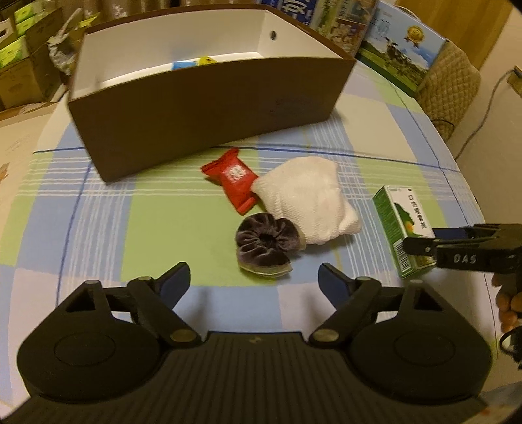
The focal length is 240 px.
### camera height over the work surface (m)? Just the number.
0.223

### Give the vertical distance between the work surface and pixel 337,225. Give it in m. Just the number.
0.043

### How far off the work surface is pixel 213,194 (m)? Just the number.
0.000

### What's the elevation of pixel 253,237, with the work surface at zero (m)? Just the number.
0.032

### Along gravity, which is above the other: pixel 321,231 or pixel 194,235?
pixel 321,231

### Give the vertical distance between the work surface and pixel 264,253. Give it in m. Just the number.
0.034

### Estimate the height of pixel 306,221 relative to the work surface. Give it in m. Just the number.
0.037

